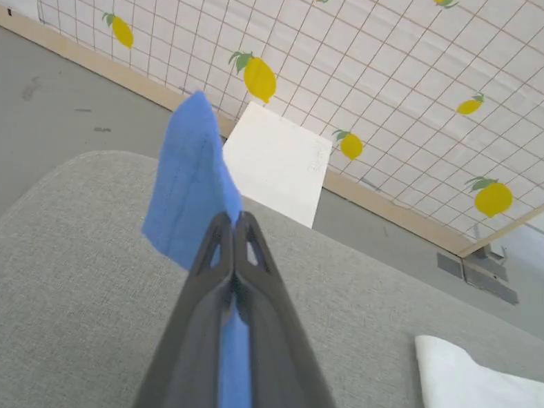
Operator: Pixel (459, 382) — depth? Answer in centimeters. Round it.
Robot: Estimated at 31 centimeters.
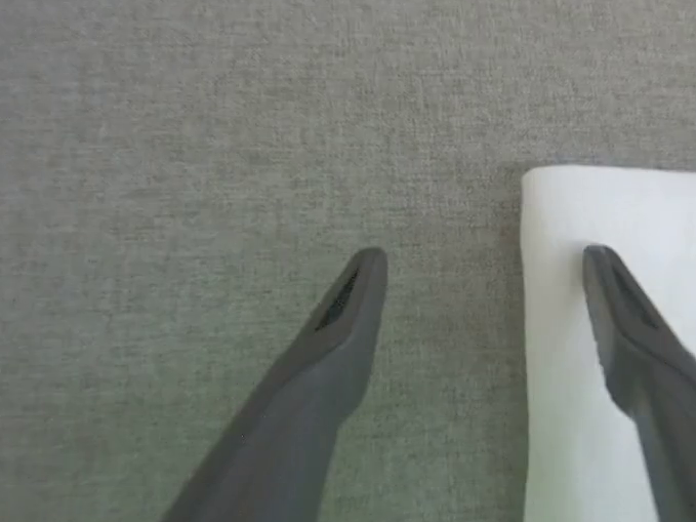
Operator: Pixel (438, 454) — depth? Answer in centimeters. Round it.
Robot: Estimated at 13 centimeters.
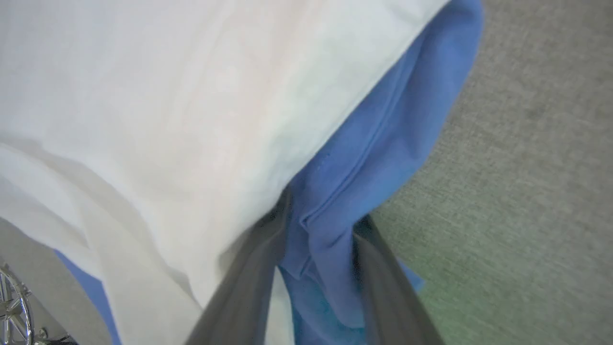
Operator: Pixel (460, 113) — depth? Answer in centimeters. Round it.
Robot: Estimated at 9 centimeters.
